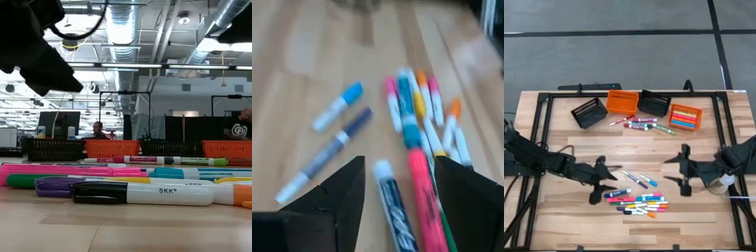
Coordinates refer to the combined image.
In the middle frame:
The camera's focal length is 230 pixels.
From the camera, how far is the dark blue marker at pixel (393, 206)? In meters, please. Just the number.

0.188

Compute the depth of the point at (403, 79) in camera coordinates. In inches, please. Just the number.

11.7

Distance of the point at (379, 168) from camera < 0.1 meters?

No.

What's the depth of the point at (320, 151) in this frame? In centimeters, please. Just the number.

23.1

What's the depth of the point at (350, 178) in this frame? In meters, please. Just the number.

0.079

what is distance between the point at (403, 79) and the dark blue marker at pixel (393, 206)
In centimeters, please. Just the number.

17.0

